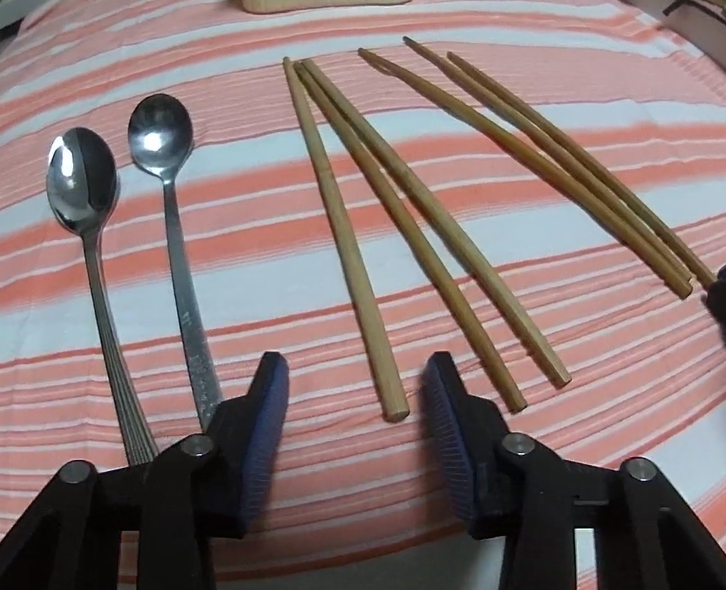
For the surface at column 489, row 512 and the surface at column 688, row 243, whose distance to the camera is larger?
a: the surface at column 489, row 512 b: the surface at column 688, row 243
b: the surface at column 688, row 243
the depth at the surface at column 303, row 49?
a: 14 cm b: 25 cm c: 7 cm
b: 25 cm
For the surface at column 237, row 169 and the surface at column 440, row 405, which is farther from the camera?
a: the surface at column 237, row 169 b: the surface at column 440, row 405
a: the surface at column 237, row 169
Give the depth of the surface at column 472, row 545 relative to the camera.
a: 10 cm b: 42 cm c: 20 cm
a: 10 cm
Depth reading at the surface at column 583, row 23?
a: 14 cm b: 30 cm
b: 30 cm
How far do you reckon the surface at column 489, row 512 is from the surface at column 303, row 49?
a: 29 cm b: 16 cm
a: 29 cm
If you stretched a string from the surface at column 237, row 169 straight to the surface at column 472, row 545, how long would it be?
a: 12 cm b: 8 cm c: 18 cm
c: 18 cm
